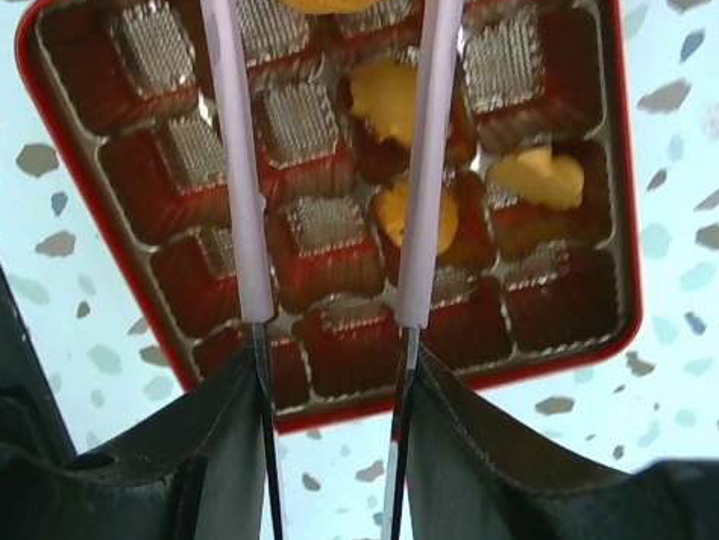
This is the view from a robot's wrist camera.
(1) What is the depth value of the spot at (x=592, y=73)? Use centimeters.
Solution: 19.7 centimeters
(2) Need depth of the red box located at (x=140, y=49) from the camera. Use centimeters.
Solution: 23.0 centimeters
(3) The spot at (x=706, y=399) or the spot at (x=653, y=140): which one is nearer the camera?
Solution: the spot at (x=653, y=140)
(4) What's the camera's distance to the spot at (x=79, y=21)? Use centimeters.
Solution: 20.1 centimeters
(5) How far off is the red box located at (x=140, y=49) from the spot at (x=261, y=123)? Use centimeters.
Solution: 5.4 centimeters
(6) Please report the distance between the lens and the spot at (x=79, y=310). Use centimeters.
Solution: 28.8 centimeters
